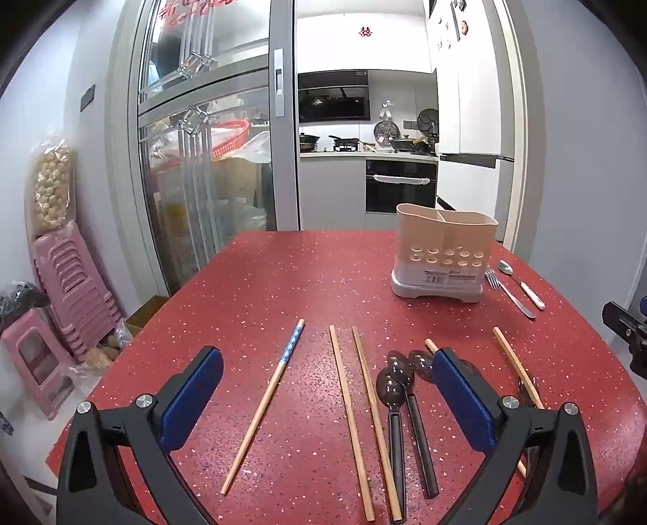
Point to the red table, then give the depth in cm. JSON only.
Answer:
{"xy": [263, 283], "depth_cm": 43.2}

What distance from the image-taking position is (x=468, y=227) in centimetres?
29.8

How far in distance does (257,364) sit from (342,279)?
0.225 metres

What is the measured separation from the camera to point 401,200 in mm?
1942

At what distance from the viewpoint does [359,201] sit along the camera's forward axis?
79.47 inches

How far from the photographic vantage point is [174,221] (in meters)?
0.831

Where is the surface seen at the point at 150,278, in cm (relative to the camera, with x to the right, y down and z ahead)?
(-79.7, 0.7, 92.8)

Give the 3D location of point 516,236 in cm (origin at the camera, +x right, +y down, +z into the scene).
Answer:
(51.6, -10.8, 52.5)

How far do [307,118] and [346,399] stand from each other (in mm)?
2609

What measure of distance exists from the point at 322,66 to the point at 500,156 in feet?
6.155

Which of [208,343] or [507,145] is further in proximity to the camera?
[507,145]

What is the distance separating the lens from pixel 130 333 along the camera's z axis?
0.804 meters

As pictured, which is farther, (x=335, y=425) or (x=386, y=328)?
(x=386, y=328)

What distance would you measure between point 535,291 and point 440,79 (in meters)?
1.373

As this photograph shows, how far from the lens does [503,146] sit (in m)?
0.538

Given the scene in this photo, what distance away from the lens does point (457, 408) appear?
77 mm

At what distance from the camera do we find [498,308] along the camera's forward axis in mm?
330

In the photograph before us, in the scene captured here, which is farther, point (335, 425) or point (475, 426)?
point (335, 425)
